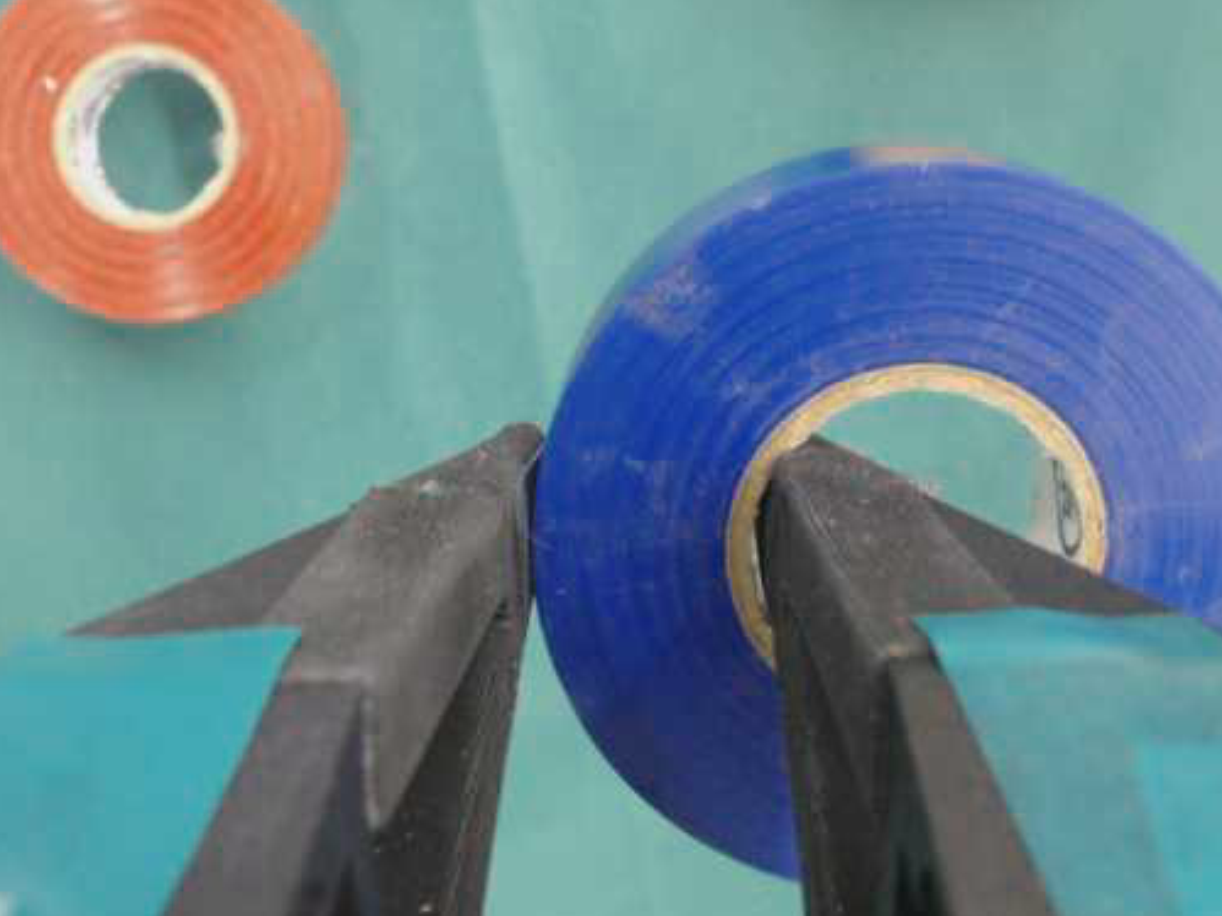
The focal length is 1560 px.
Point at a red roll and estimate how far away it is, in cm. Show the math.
Pixel: (111, 15)
Edges: (14, 3), (284, 273)
Apparent span = sqrt((284 - 14)^2 + (273 - 3)^2) = 382 px
Real span: about 7.5 cm
Depth = focal length * real span / apparent span = 1560 * 7.5 / 382 = 30.6 cm
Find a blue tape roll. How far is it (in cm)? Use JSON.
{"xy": [836, 268], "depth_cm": 12.1}
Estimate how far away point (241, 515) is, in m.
0.133
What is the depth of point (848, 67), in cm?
33.6
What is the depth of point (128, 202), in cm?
33.2
